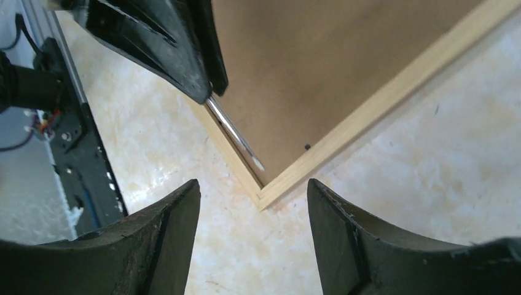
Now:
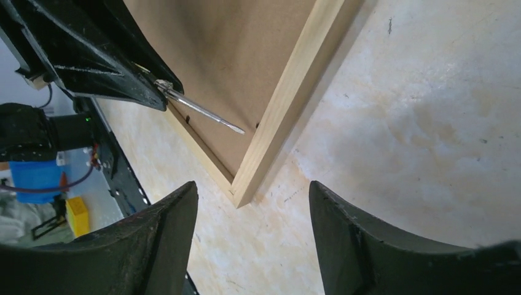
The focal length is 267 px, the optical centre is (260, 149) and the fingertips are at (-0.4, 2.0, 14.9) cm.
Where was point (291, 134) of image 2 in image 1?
[333, 160]
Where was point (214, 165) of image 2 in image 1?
[246, 169]
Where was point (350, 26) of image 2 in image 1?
[408, 100]
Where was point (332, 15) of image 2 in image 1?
[405, 90]
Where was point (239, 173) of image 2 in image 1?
[275, 181]
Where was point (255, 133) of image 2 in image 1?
[305, 152]
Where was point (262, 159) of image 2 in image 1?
[305, 175]
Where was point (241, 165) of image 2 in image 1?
[279, 175]
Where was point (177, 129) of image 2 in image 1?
[207, 126]
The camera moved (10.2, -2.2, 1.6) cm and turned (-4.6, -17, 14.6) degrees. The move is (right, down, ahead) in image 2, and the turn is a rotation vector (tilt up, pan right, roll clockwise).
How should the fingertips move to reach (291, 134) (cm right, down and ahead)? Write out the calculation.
Match in image 1: (333, 160)
Lens distortion: small
Corrected for the turn = (333, 160) rotated by (4.6, 17, -14.6) degrees = (426, 106)
Parallax in x = 426 − 291 = 135 px
Pixels from centre = 426 − 260 = 166 px
Depth = (focal length × move right − pixels from centre × move ahead) / parallax = (267 × 10.2 − 166 × 1.6) / 135 = (2723.4 − 265.6) / 135 = 2457.8 / 135 = 18.2 cm
Right of the camera = (x − centre x) × depth / focal length = (291 − 260) × 18.2 / 267 = 2.1 cm
Down from the camera = (y − centre y) × depth / focal length = (134 − 149) × 18.2 / 267 = -1.0 cm
Offset = (right, down, depth) − fingertips = (2.1, -1.0, 18.2) − (-0.4, 2.0, 14.9) = (2.5, -3.0, 3.3) cm
Would closing now pinch that exact spot? no
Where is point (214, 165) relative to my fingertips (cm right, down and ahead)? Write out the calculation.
Match in image 1: (246, 169)
Lens distortion: small
Corrected for the turn = (246, 169) rotated by (4.6, 17, -14.6) degrees = (329, 141)
Parallax in x = 329 − 214 = 115 px
Pixels from centre = 329 − 260 = 69 px
Depth = (focal length × move right − pixels from centre × move ahead) / parallax = (267 × 10.2 − 69 × 1.6) / 115 = (2723.4 − 110.4) / 115 = 2613 / 115 = 22.7 cm
Right of the camera = (x − centre x) × depth / focal length = (214 − 260) × 22.7 / 267 = -3.9 cm
Down from the camera = (y − centre y) × depth / focal length = (165 − 149) × 22.7 / 267 = 1.4 cm
Offset = (right, down, depth) − fingertips = (-3.9, 1.4, 22.7) − (-0.4, 2.0, 14.9) = (-3.5, -0.6, 7.8) cm
Would closing now pinch that exact spot? no
